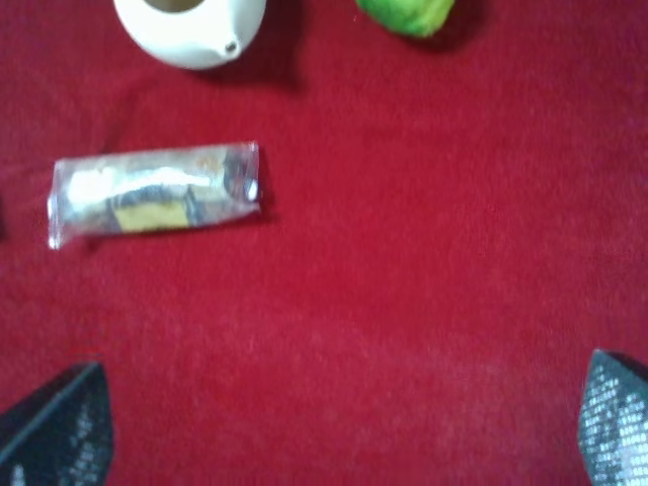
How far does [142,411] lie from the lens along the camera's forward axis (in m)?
0.409

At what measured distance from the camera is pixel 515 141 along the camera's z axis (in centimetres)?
38.7

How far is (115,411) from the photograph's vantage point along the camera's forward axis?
0.410 m

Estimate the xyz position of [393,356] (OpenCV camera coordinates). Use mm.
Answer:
(43, 72, 395)

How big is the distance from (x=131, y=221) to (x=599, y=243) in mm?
291

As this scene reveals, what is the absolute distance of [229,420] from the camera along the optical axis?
404 mm

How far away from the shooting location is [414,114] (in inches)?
15.42

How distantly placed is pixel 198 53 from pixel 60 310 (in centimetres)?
19.4

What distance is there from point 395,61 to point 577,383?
0.231 metres

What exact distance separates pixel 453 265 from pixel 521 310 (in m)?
0.051

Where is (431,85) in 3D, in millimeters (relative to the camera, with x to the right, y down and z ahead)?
(67, -100, 391)

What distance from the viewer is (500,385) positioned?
0.390 metres

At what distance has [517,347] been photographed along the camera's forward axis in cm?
38.9

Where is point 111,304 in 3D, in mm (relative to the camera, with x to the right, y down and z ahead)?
(-142, 40, 410)

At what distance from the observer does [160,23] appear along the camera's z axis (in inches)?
13.56

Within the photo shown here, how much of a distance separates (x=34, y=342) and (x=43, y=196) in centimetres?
9.7

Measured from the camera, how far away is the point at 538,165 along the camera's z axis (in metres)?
0.386

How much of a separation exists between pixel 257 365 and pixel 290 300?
1.87 inches
